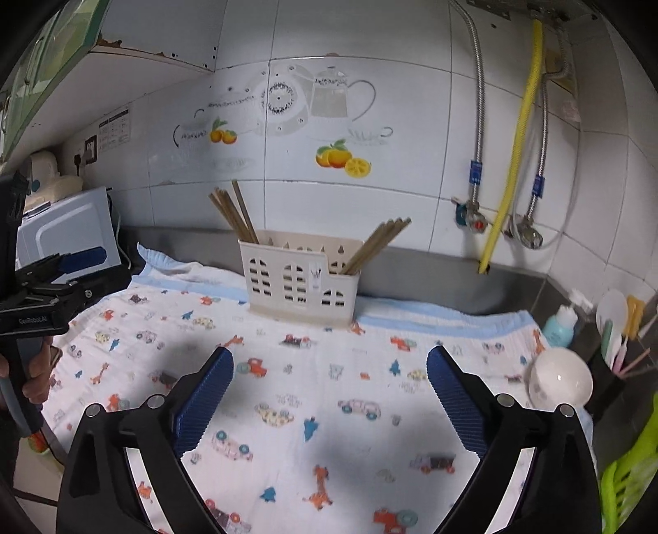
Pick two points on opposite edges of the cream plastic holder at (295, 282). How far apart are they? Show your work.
True span ~ 14.8 cm
Edge pixels: (292, 320), (302, 233)
Span in the image = sqrt((302 - 292)**2 + (320 - 233)**2) = 88 px
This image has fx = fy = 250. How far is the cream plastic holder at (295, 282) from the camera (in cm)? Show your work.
Distance from the camera = focal length * true span / span in the image = 250 * 14.8 / 88 = 42.0 cm
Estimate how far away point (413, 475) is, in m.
0.206
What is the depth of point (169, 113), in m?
0.393
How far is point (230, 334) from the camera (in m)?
0.396
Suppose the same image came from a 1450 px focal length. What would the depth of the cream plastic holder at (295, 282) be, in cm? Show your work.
Distance from the camera = focal length * true span / span in the image = 1450 * 14.8 / 88 = 243.9 cm
